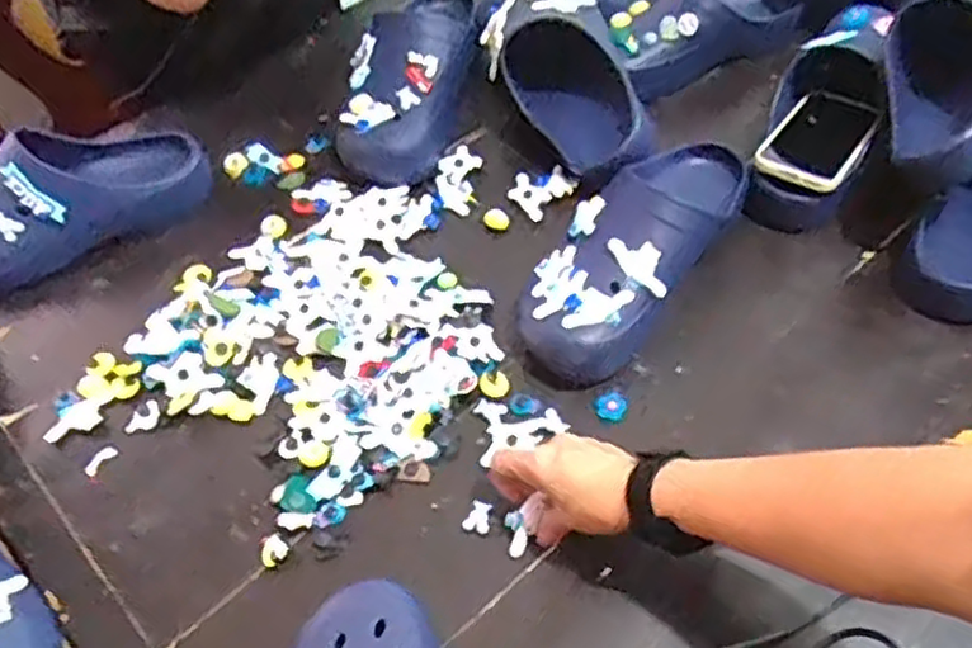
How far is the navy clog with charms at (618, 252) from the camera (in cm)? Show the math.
Endpoints: (716, 144), (546, 380)
Real size ≈ 26.4 cm
Size in pixels = sqrt((716 - 546)^2 + (380 - 144)^2) = 291 px
Focal length ≈ 850 px
Distance from the camera = focal length * real size / size in pixels = 850 * 26.4 / 291 = 77.1 cm
